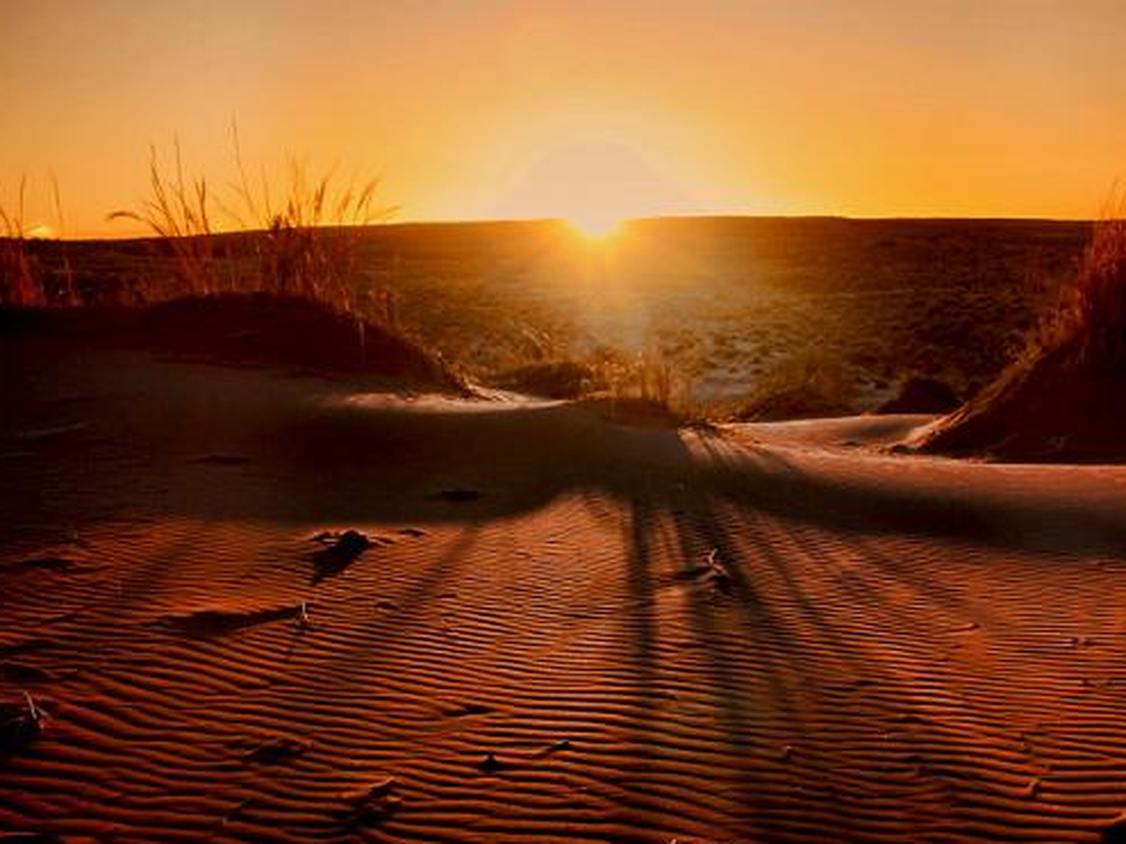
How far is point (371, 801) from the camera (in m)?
2.988
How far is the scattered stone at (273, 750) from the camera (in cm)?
325.2
